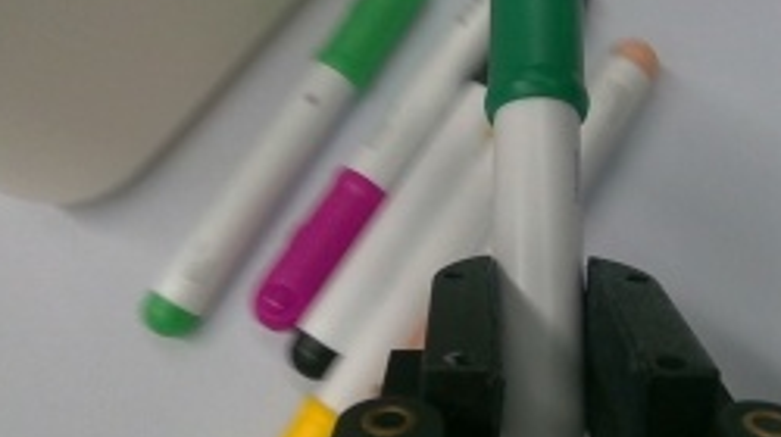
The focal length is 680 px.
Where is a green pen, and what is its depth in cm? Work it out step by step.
Location: (357, 48)
Opposite edges: (267, 130), (308, 159)
Size in the image = sqrt((308 - 267)^2 + (159 - 130)^2) = 50 px
Actual size: about 1.4 cm
Depth = focal length * actual size / size in the image = 680 * 1.4 / 50 = 19.0 cm
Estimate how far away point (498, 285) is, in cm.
9.8
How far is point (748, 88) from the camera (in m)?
0.19
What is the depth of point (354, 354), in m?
0.17
